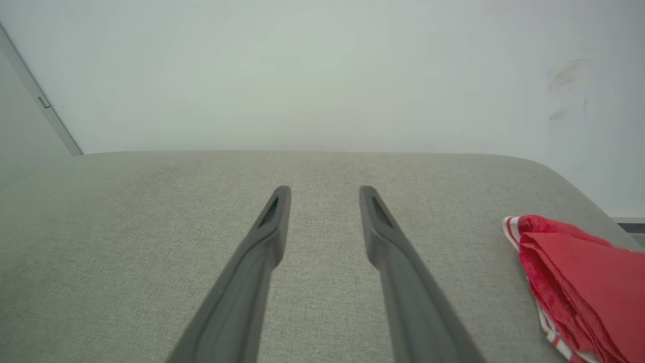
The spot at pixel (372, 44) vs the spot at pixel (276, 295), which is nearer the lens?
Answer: the spot at pixel (276, 295)
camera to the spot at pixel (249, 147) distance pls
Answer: around 716 millimetres
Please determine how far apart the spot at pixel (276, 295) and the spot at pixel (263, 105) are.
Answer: around 513 millimetres
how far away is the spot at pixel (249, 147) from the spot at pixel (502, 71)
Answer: around 647 millimetres
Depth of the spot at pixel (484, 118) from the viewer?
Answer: around 578 millimetres
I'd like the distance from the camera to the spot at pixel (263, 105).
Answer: around 639 millimetres
